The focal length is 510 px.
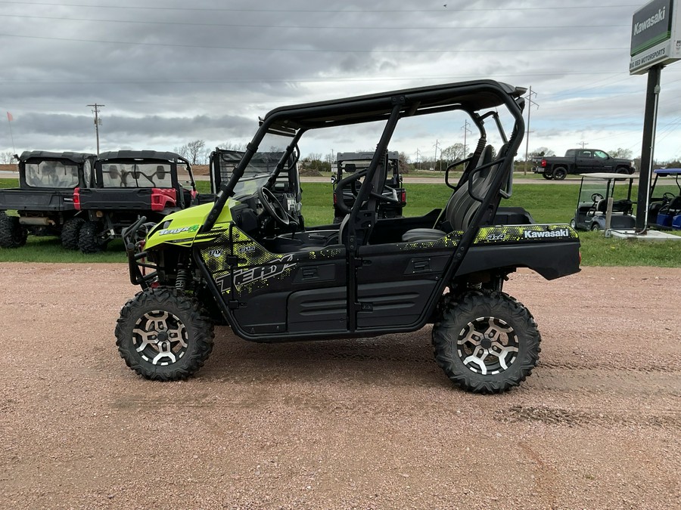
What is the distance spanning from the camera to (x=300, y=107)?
3.55 metres

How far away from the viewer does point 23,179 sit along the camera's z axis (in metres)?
11.0

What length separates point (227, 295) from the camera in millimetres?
3758

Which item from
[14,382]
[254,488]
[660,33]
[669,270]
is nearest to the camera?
[254,488]

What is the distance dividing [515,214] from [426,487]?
2289mm

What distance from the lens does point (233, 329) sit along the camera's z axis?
380cm

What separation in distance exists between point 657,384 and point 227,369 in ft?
10.7

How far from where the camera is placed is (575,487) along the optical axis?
262 cm

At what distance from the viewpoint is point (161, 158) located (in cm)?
1072

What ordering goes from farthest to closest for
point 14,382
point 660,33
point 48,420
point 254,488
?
point 660,33 > point 14,382 > point 48,420 > point 254,488

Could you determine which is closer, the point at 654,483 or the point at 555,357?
the point at 654,483

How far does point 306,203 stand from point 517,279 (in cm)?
1732

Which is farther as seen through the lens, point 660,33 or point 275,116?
point 660,33

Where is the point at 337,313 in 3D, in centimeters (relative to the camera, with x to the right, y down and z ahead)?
(-2, 42, 371)

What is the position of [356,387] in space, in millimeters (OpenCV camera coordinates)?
(114, 983, 3789)

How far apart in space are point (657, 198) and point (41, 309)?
15.8 m

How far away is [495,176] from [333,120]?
1427mm

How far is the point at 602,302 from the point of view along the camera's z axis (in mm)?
6094

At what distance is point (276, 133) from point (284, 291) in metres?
1.32

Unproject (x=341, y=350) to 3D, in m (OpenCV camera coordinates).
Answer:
(0.01, 0.85, 4.55)

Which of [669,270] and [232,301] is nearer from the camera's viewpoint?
[232,301]

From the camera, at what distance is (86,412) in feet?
11.3

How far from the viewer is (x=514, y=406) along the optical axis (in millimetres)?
3488
